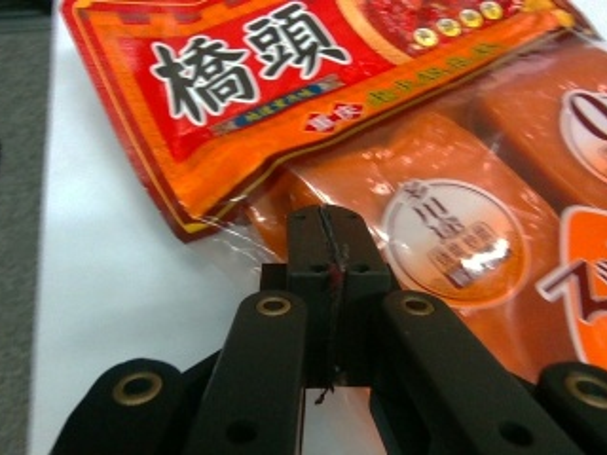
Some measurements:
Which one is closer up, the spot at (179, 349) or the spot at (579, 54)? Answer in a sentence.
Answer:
Depth-wise, of the spot at (179, 349) and the spot at (579, 54), the nearer is the spot at (179, 349).
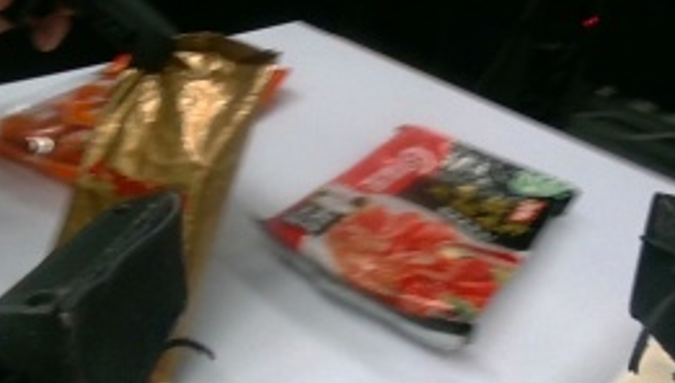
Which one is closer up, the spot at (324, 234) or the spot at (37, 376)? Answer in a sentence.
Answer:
Depth-wise, of the spot at (324, 234) and the spot at (37, 376), the nearer is the spot at (37, 376).
